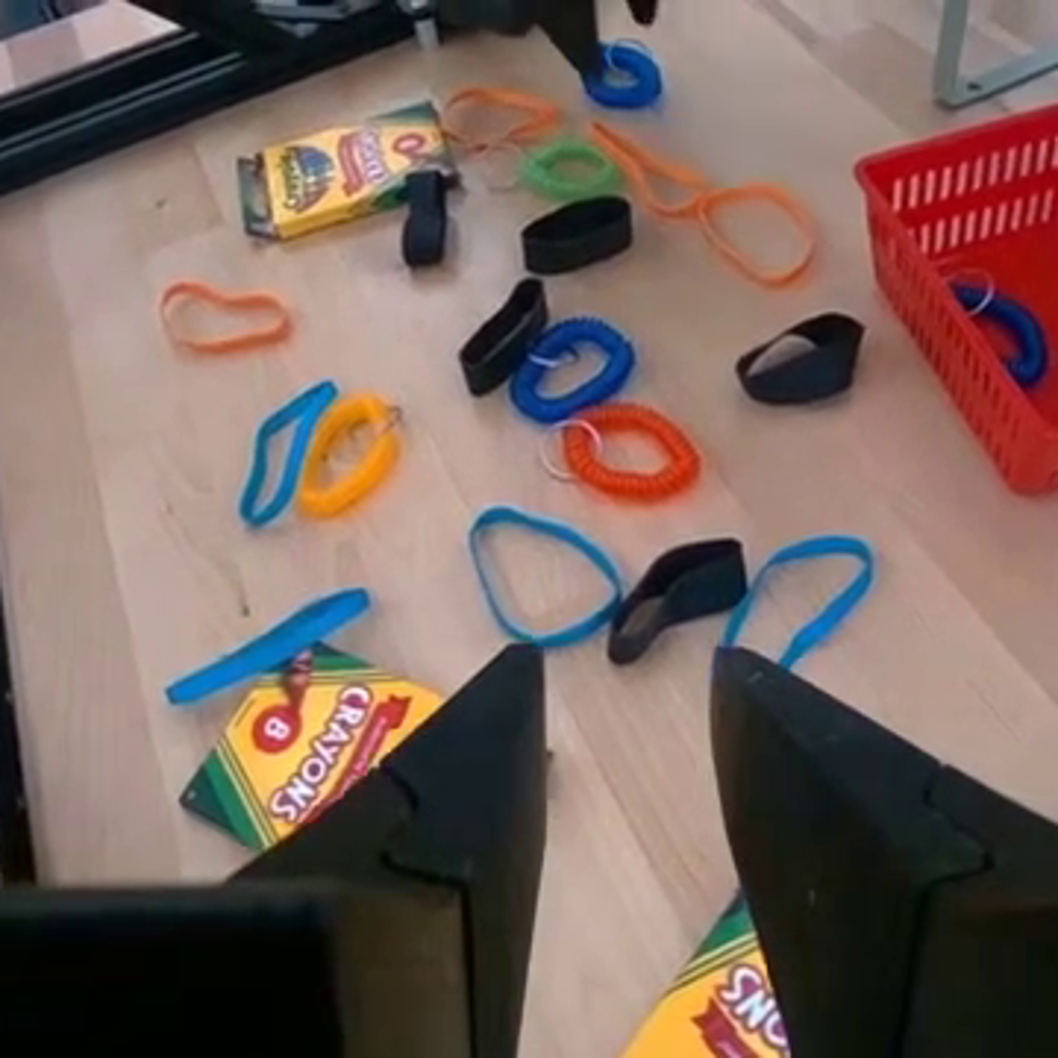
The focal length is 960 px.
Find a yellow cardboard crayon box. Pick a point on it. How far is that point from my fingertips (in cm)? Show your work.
Where the fingertips would meet: at (643, 687), depth ≈ 10.9 cm
Yellow cardboard crayon box: at (324, 177), depth ≈ 50.6 cm
Ahead = object depth − fingertip depth = 50.6 − 10.9 = 39.7 cm
Right of the fingertips ≈ -13.1 cm
Down from the fingertips ≈ -20.3 cm
Straight-line distance = √(ahead² + right² + down²) = √(39.7² + (-13.1)² + (-20.3)²) = 46.5 cm
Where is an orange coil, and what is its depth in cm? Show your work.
Pixel: (650, 486)
Edge pixels: (565, 452), (697, 452)
Size in pixels = 697 − 565 = 132 px
Actual size ≈ 5.3 cm
Depth = focal length × actual size ÷ size in pixels = 960 × 5.3 ÷ 132 = 38.5 cm
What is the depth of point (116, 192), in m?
0.545
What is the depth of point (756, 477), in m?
0.373
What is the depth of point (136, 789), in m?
0.338
